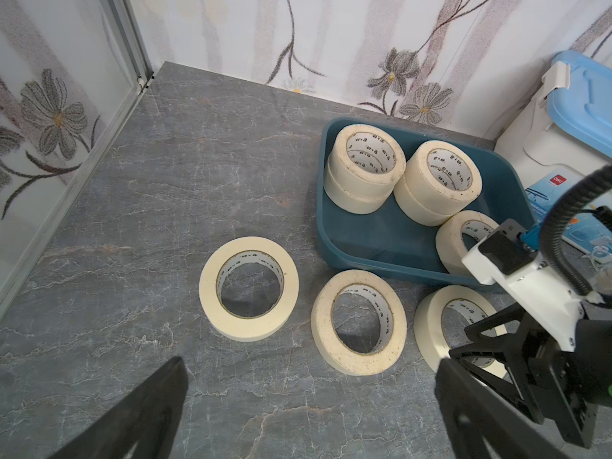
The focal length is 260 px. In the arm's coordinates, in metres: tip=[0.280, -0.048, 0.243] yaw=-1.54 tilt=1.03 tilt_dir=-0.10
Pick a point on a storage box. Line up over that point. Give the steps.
Storage box: pixel (372, 241)
Spot straight below the gripper: (265, 385)
Offset right in the picture ≈ 0.152 m
Offset up in the picture ≈ 0.185 m
Picture right, in the arm's axes = (cos(yaw), sin(yaw)) = (cos(-1.54), sin(-1.54)) = (0.031, -1.000)
Picture up, in the arm's axes = (-sin(yaw), cos(yaw)) = (1.000, 0.031)
Move = offset right × picture right + offset up × picture up = 0.152 × (0.031, -1.000) + 0.185 × (1.000, 0.031) = (0.190, -0.146) m
Goal = tip + move = (0.280, -0.048) + (0.190, -0.146) = (0.470, -0.194) m
Length of the move = √(0.190² + (-0.146)²) = 0.240 m
Lined up before moving (within 0.02 m)? 0.240 ≥ 0.02, so no
